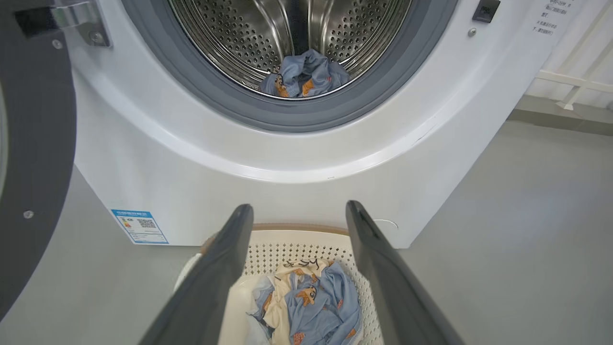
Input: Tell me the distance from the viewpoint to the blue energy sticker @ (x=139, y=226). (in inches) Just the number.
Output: 16.6
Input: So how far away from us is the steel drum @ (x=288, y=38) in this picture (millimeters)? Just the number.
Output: 580
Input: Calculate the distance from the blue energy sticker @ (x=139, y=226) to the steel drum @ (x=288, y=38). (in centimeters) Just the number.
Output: 52.3
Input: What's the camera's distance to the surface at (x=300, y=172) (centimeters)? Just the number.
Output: 36.9
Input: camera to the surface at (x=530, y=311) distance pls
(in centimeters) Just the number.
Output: 45.8
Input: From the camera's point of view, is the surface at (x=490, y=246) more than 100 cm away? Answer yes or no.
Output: no
